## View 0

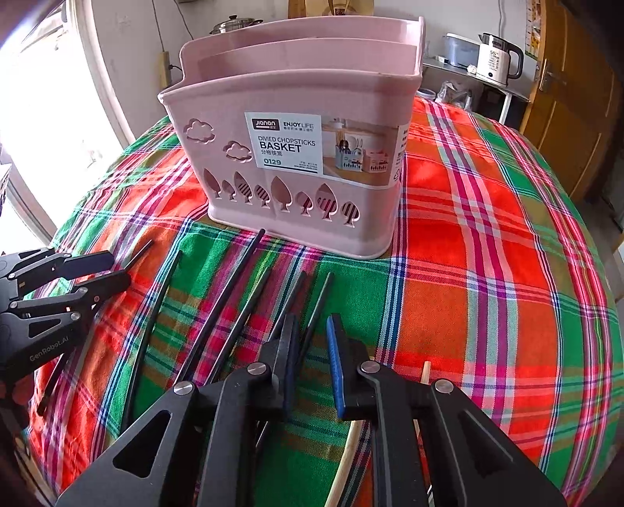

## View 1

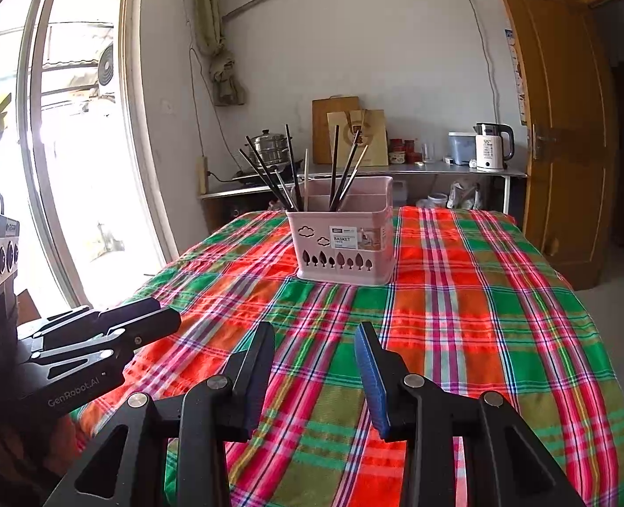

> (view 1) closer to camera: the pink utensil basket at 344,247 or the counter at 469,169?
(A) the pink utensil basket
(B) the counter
(A) the pink utensil basket
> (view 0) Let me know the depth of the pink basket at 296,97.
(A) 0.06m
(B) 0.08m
(B) 0.08m
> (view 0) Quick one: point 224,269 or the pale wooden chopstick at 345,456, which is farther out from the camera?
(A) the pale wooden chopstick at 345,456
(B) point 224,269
(B) point 224,269
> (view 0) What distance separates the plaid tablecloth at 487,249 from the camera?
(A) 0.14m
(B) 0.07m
(A) 0.14m
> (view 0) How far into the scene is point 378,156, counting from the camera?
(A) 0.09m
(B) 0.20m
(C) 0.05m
(A) 0.09m
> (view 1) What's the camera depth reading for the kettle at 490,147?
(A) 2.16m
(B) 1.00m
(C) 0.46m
(B) 1.00m
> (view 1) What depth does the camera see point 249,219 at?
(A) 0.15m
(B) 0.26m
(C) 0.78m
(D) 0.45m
(C) 0.78m
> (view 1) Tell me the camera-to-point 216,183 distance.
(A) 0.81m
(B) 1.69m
(B) 1.69m
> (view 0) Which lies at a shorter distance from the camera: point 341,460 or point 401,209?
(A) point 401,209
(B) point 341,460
(B) point 341,460
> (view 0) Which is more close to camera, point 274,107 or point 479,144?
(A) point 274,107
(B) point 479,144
(A) point 274,107
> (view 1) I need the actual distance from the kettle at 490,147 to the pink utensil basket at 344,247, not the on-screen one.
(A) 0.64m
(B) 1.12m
(B) 1.12m
